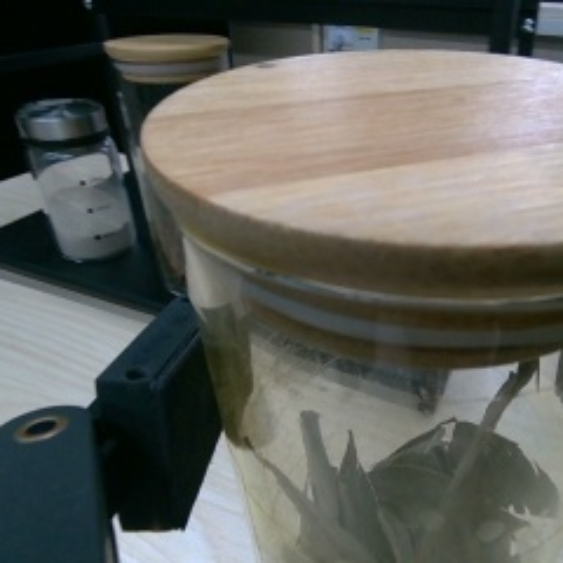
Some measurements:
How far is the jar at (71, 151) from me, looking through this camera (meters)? 0.342
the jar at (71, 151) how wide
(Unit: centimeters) 5.3
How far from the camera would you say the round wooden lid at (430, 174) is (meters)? 0.052
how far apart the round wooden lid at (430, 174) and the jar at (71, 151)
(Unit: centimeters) 36.0
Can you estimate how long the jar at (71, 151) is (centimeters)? 11.3
